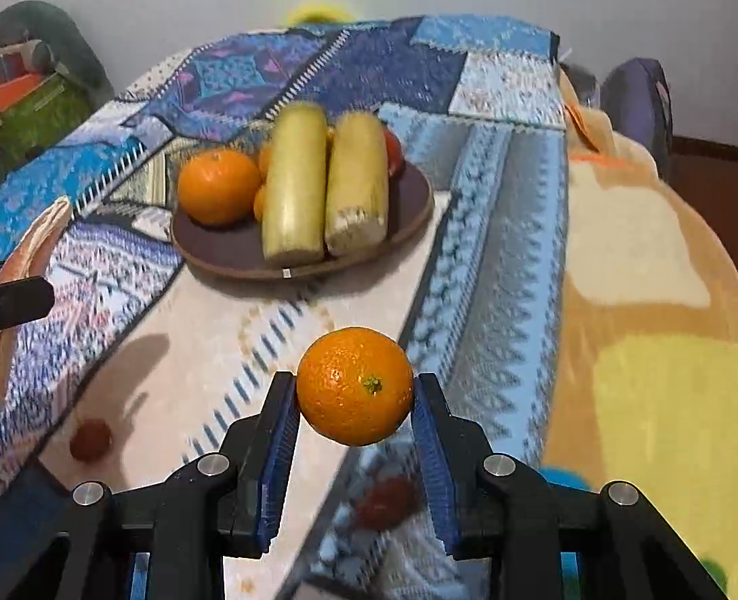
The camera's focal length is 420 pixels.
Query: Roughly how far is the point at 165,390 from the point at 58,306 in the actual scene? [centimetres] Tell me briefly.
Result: About 15.3 cm, straight-line.
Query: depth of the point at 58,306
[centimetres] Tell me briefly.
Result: Close to 26.8 cm.
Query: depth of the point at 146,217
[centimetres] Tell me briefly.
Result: 31.9 cm, roughly.
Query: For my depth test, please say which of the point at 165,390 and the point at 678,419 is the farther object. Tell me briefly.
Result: The point at 165,390, by depth.
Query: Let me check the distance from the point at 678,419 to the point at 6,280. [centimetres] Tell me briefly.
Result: approx 33.6 cm
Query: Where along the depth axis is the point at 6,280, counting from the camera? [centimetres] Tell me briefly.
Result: Looks like 13.8 cm.
